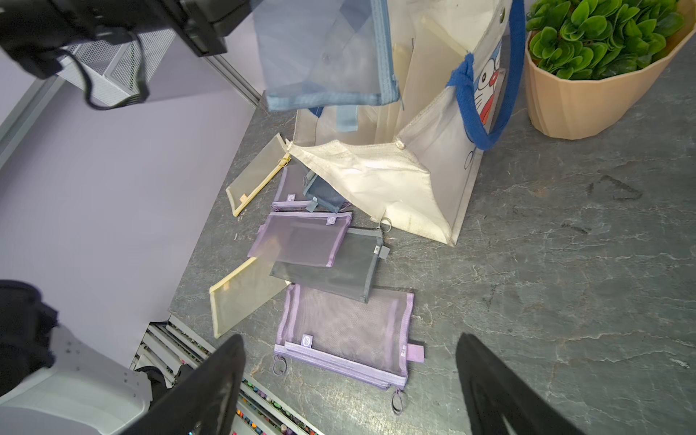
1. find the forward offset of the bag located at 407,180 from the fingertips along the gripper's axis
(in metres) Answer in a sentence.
To be level with the bag located at 407,180, the gripper must still advance 0.199 m.
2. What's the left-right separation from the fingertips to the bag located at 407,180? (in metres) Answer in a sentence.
To be in line with the bag located at 407,180, the fingertips should slide 0.063 m to the right.
